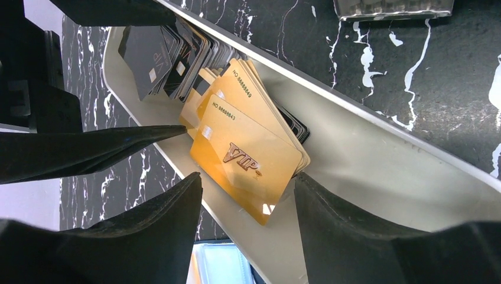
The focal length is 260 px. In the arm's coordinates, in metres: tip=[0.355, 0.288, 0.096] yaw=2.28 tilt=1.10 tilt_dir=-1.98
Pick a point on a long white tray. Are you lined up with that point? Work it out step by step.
Long white tray: pixel (391, 174)
Going straight down, the gripper lands at: (255, 173)
Error right in the image ≈ 0.065 m
Error up in the image ≈ -0.001 m
Image right, in the arm's axes = (cos(yaw), sin(yaw)) = (cos(2.28), sin(2.28)) = (-0.651, 0.759)
Image up, in the arm's axes = (-sin(yaw), cos(yaw)) = (-0.759, -0.651)
Move = error right × image right + error up × image up = 0.065 × (-0.651, 0.759) + (-0.001) × (-0.759, -0.651) = (-0.042, 0.050) m
New position = tip + move = (0.355, 0.288) + (-0.042, 0.050) = (0.313, 0.338) m
Length of the move = √((-0.042)² + 0.050²) = 0.065 m
Lined up (within 0.02 m)? 0.065 ≥ 0.02, so no
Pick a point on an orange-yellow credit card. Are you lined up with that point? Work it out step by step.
Orange-yellow credit card: pixel (242, 155)
Going straight down, the gripper lands at: (255, 173)
Error right in the image ≈ -0.011 m
Error up in the image ≈ 0.012 m
Image right, in the arm's axes = (cos(yaw), sin(yaw)) = (cos(2.28), sin(2.28)) = (-0.651, 0.759)
Image up, in the arm's axes = (-sin(yaw), cos(yaw)) = (-0.759, -0.651)
Move = error right × image right + error up × image up = -0.011 × (-0.651, 0.759) + 0.012 × (-0.759, -0.651) = (-0.002, -0.016) m
New position = tip + move = (0.355, 0.288) + (-0.002, -0.016) = (0.353, 0.272) m
Length of the move = √((-0.002)² + (-0.016)²) = 0.016 m
Lined up (within 0.02 m)? 0.016 < 0.02, so yes
